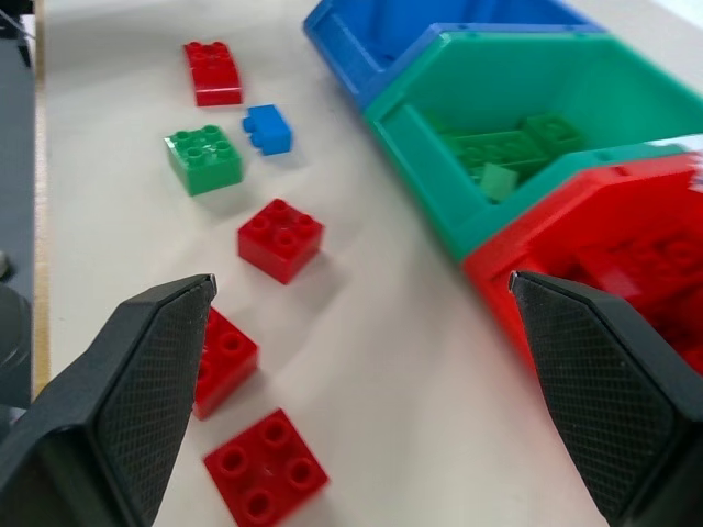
depth to the spot at column 617, row 58 (centimeters) ... 28
depth at the spot at column 250, row 190 (centimeters) ... 25
the spot at column 250, row 190–the spot at column 354, row 412 distance (centimeters) ... 14
